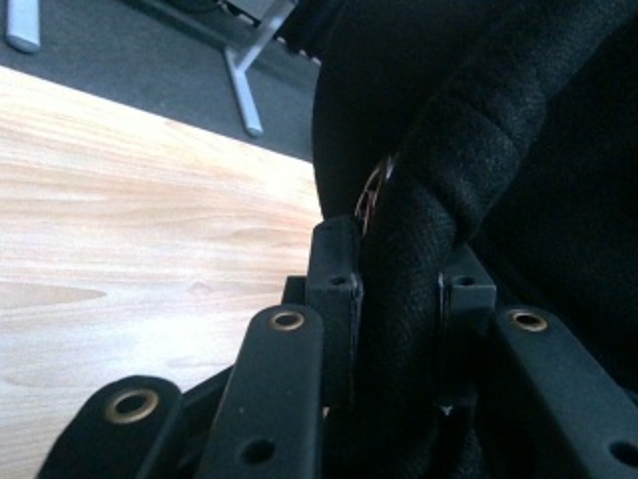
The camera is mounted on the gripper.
measured depth of the point at <381, 354>:
7.7 cm
range to the point at <110, 184>:
35.3 cm
further back: the point at <178, 340> or the point at <551, 34>:
the point at <178, 340>
dist the point at <240, 72> to the point at <381, 354>:
184.8 cm
camera proximity the point at <319, 298> vs the point at <240, 72>:
the point at <319, 298>
